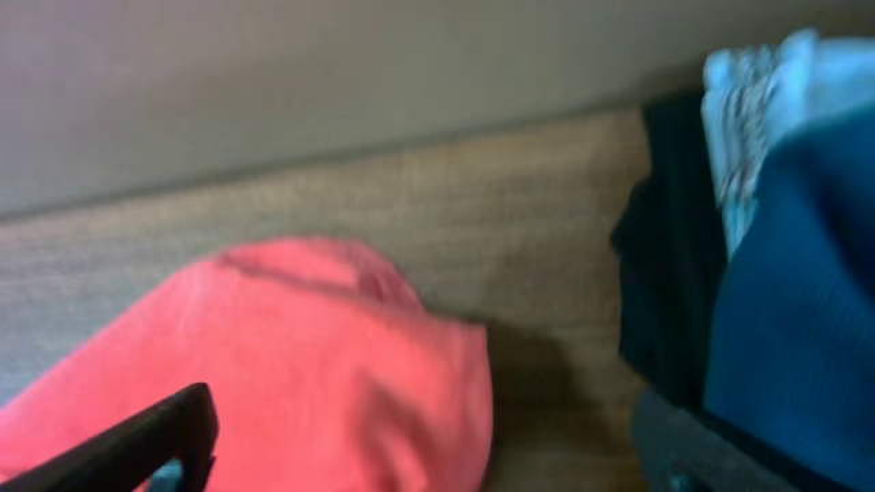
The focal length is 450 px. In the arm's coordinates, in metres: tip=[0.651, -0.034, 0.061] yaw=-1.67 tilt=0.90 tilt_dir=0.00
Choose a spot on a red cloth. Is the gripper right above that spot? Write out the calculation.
Red cloth: pixel (290, 321)
Where the gripper would land: (454, 427)
Gap right in the image ≈ -0.063 m
Gap up in the image ≈ 0.038 m
Image right, in the arm's axes = (cos(yaw), sin(yaw)) = (cos(-1.67), sin(-1.67)) = (-0.099, -0.995)
Image up, in the arm's axes = (-sin(yaw), cos(yaw)) = (0.995, -0.099)
Move = gap right · image right + gap up · image up = -0.063 · (-0.099, -0.995) + 0.038 · (0.995, -0.099) = (0.044, 0.059) m
Goal = tip + move = (0.651, -0.034) + (0.044, 0.059) = (0.695, 0.025) m
Length of the move = √(0.044² + 0.059²) = 0.074 m
Lined up (within 0.02 m)? 0.074 ≥ 0.02, so no
